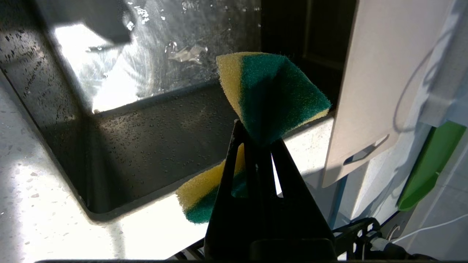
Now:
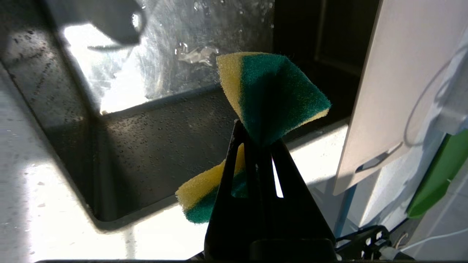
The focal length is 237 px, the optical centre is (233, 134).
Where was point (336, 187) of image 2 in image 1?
[325, 180]
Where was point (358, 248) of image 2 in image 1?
[350, 240]
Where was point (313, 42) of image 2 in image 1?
[301, 40]
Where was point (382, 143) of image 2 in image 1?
[369, 135]
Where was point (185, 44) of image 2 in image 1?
[174, 43]
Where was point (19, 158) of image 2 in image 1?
[12, 149]
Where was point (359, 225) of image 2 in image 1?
[350, 218]
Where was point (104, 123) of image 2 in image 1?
[96, 121]
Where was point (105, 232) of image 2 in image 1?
[98, 223]
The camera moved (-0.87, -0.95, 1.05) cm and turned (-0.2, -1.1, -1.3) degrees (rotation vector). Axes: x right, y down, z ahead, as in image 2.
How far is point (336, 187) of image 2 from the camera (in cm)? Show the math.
In image 1: (325, 180)
Lens distortion: small
With the camera's turn undone = (325, 180) rotated by (0.2, 1.1, 1.3) degrees = (329, 182)
Shift in x = 329 - 336 = -7 px, too small to triangulate
Estimated depth ≈ 41.4 cm
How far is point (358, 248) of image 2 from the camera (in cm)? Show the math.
In image 1: (350, 240)
Lens distortion: small
With the camera's turn undone = (350, 240) rotated by (0.2, 1.1, 1.3) degrees = (353, 243)
Shift in x = 353 - 358 = -5 px, too small to triangulate
Estimated depth ≈ 59.0 cm
